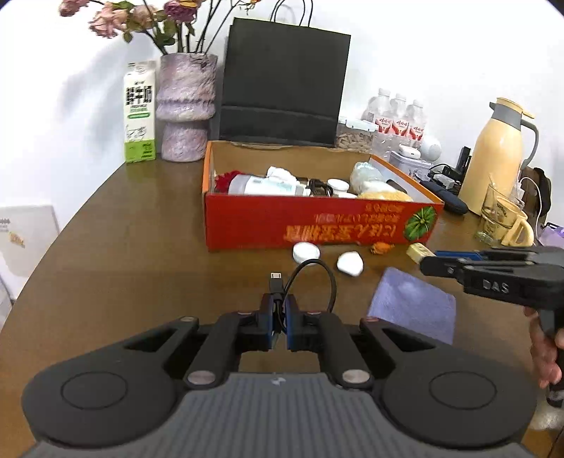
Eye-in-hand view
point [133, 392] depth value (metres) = 0.047
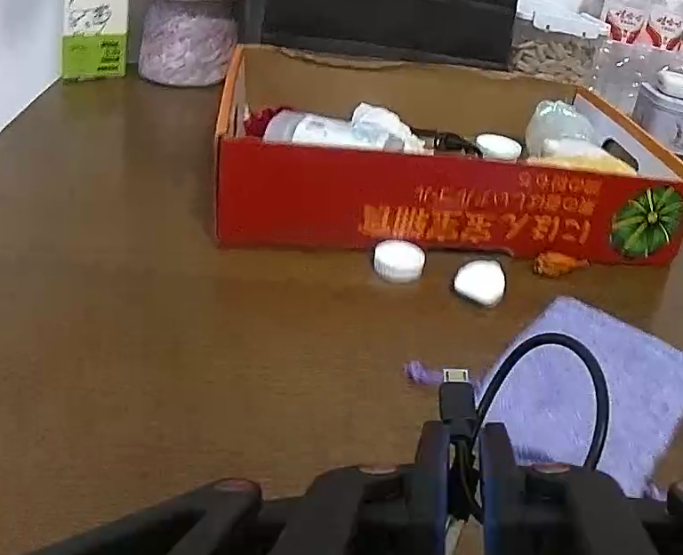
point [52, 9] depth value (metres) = 0.710
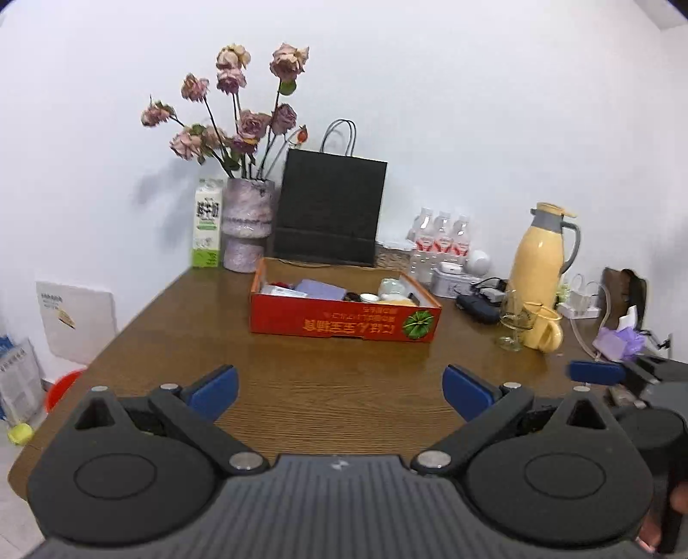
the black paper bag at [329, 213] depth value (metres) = 0.778
